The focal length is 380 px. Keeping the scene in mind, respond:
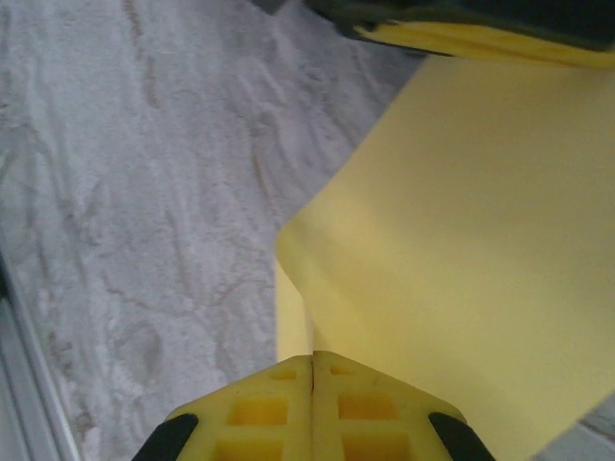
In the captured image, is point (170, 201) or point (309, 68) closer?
point (309, 68)

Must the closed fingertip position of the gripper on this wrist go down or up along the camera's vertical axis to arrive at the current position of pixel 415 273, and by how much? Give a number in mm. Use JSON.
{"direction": "up", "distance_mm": 22}

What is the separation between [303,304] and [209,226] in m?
0.060

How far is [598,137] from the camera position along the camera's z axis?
3.82 inches

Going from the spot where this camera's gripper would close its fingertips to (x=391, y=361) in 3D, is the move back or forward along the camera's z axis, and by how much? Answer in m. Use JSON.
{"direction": "forward", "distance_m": 0.027}

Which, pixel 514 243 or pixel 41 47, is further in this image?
pixel 41 47

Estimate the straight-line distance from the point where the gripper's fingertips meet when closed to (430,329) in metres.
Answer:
0.042

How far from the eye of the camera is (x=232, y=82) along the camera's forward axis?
173 millimetres

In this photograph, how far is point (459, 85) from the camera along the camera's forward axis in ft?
0.386

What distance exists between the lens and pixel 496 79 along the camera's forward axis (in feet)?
0.368

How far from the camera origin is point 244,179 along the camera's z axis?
0.530 feet

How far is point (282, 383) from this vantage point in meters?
0.075

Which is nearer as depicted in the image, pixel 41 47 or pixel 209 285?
pixel 209 285

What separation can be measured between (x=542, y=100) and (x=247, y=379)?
0.107 meters

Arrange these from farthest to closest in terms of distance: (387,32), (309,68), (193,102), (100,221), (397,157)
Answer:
(100,221) → (193,102) → (309,68) → (397,157) → (387,32)

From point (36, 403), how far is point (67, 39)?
0.249 m

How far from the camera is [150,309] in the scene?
0.184 m

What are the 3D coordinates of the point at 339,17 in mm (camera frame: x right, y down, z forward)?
(8, -53, 92)

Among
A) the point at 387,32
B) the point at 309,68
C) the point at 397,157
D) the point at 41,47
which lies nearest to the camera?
the point at 387,32

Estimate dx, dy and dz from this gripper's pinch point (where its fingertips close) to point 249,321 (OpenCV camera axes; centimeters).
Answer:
(-2.5, 0.1, 5.8)

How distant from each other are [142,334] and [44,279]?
0.111m

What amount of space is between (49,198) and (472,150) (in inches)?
10.55

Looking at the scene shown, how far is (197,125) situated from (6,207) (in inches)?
8.46

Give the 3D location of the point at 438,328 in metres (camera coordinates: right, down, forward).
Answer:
(0.039, 0.030, 0.113)

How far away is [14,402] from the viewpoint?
246 mm

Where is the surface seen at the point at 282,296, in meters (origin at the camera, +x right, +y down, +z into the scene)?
(-0.010, 0.025, 0.145)

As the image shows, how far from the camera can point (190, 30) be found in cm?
19.4
